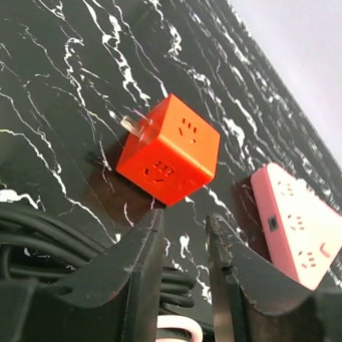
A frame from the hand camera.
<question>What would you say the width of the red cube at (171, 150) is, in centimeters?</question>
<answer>approximately 8.8 cm</answer>
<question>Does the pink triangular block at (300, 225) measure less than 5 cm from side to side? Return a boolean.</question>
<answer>false</answer>
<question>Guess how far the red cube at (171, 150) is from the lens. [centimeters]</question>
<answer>approximately 29.8 cm</answer>
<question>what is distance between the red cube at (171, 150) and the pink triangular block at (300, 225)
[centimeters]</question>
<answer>approximately 20.4 cm</answer>
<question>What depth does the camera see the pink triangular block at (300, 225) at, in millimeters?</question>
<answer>approximately 431 mm</answer>
